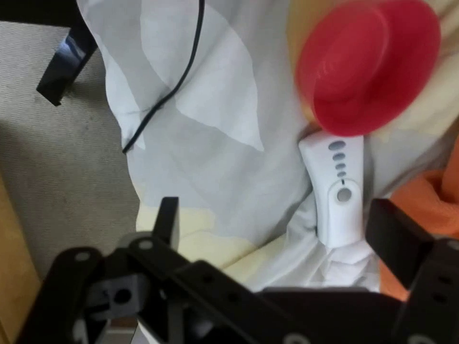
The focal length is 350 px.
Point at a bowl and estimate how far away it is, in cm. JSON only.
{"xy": [369, 67], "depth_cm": 33.4}
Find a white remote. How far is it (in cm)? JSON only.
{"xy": [340, 191], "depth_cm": 35.6}
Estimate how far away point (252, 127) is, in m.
0.354
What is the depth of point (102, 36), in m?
0.353
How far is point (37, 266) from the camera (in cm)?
139.1
